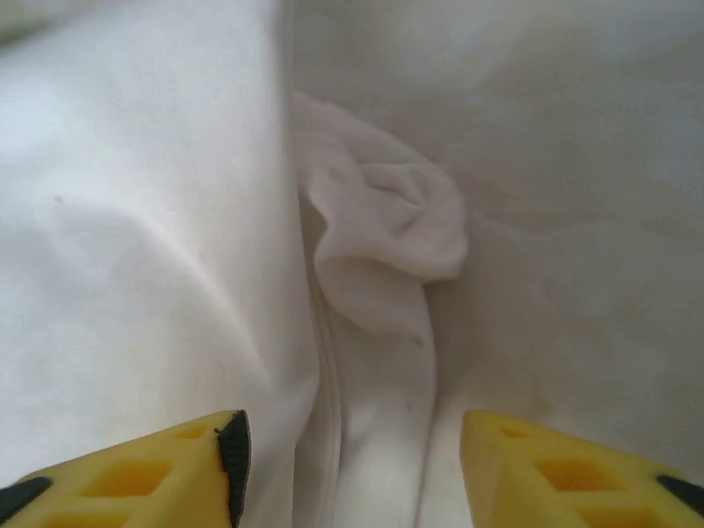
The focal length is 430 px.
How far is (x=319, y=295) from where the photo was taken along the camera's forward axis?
5.12 inches

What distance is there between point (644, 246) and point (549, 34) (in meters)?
0.058

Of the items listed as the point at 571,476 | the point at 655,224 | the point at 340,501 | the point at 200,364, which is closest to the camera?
the point at 571,476

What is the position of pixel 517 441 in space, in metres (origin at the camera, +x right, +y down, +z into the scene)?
(0.029, 0.030, 0.074)

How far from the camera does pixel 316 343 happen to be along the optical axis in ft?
0.423

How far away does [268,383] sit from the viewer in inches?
5.28

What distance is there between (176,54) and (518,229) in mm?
133

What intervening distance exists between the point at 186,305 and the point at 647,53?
0.151 m

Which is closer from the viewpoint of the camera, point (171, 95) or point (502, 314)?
point (502, 314)

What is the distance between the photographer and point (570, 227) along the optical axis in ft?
0.343

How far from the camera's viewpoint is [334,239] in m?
0.122

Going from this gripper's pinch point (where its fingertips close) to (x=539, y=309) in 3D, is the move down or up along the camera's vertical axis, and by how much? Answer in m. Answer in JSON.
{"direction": "up", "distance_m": 0.025}

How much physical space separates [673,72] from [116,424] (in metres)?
0.202

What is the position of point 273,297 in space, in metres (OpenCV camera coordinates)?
(-0.024, 0.009, 0.134)

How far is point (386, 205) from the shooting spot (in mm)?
122

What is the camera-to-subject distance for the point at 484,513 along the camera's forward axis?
0.257 feet

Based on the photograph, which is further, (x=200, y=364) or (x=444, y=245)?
(x=200, y=364)

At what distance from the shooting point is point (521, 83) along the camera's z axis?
11.1cm

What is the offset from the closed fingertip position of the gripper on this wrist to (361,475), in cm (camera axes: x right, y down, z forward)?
(0.2, 2.3, 2.9)

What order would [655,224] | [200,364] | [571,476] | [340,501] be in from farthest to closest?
[200,364] > [340,501] > [655,224] > [571,476]

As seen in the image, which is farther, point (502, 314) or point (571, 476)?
point (502, 314)

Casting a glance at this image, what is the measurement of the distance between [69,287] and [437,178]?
0.500 feet

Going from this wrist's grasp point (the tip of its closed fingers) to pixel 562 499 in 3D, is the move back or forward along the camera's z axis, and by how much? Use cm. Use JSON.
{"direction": "back", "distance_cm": 3.5}

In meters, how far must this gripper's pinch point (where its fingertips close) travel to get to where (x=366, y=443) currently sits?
0.032

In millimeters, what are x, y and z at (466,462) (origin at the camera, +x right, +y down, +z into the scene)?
(24, 40, 90)

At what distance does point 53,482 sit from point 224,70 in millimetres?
129

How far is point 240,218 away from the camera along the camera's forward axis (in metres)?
0.141
